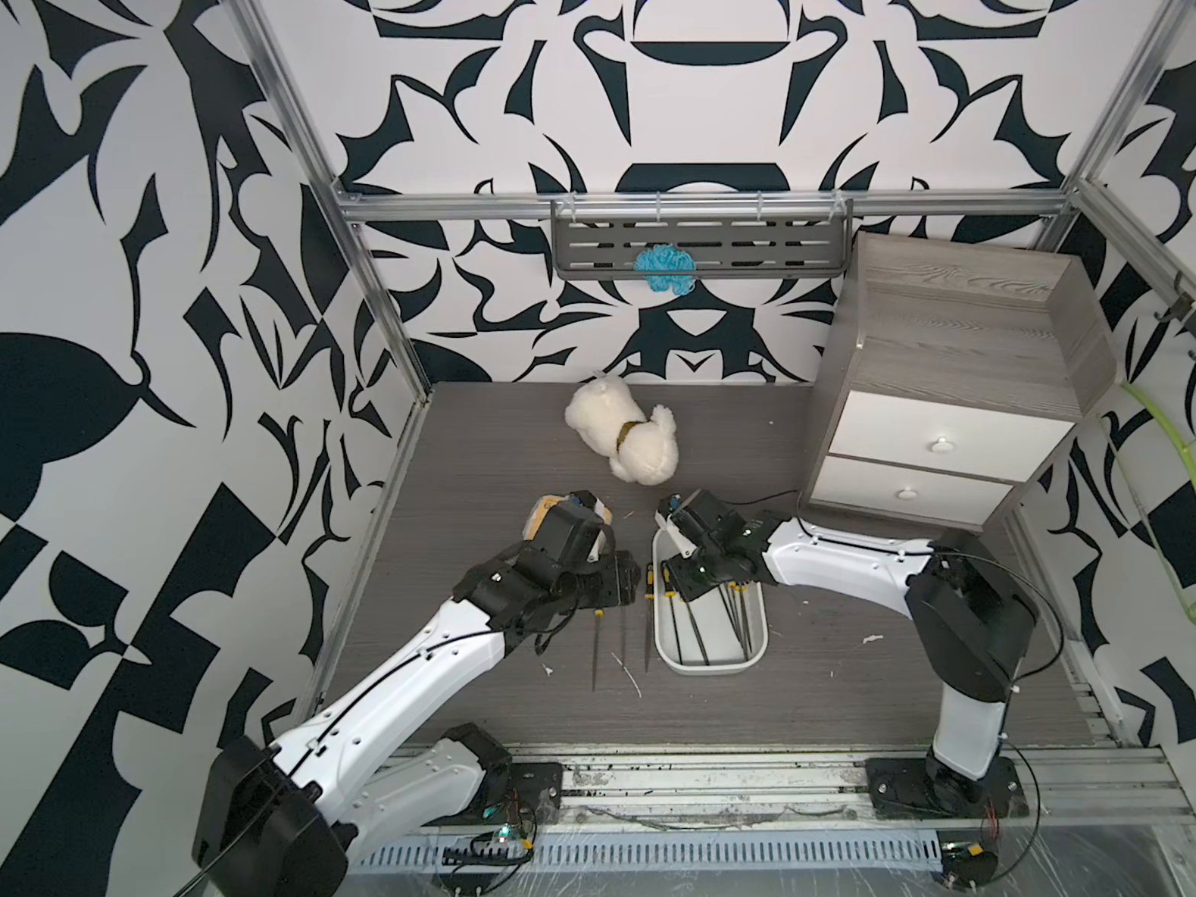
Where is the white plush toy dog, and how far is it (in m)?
(642, 449), 1.017 m
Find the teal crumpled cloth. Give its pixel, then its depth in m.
(669, 257), 0.920 m
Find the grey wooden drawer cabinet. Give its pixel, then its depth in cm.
(948, 370), 81.1 cm
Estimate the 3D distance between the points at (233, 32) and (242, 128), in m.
0.114
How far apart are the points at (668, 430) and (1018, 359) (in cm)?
55.4
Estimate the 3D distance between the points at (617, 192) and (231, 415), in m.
0.639
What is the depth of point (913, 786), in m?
0.750
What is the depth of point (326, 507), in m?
0.940
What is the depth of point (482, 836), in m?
0.717
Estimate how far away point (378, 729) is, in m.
0.439
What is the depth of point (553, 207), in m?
0.923
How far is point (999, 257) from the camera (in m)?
0.869
